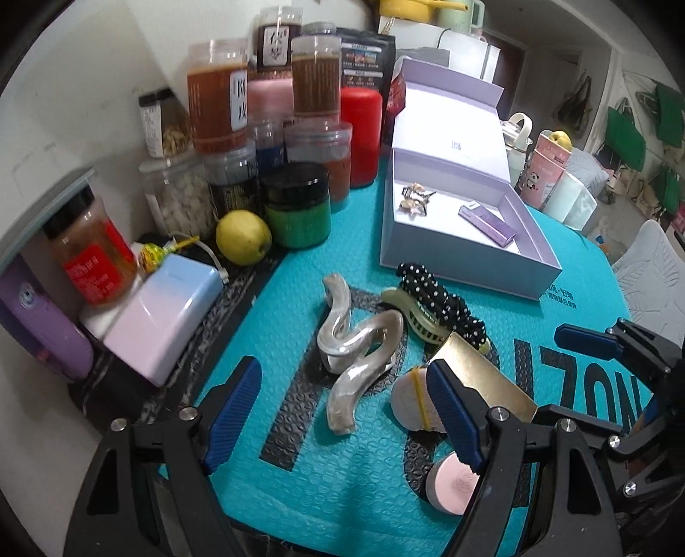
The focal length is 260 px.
- From this vantage point, how far off is the spot at <218, 258>?
- approx. 0.270 metres
- From the camera's point of view, is the spot at <463, 209> more than 0.9 metres away? Yes or no?
- no
- Please identify which of the spot at <473, 340> and the spot at <347, 504> is nearest the camera.
- the spot at <347, 504>
- What's the camera depth reading for the spot at <442, 91>?
- approx. 0.404 metres
- Tell me the distance from the viewpoint to the spot at <146, 126>.
- approx. 0.178 metres
- How far does the camera sit from the spot at <309, 249>?
- approx. 0.286 metres
- What is the direct line distance between the spot at <463, 209> and the spot at <309, 249>?
- approx. 0.247 metres
- If you measured straight from the spot at <218, 258> to the spot at <146, 126> with a ruler, what would you get?
- approx. 0.178 metres
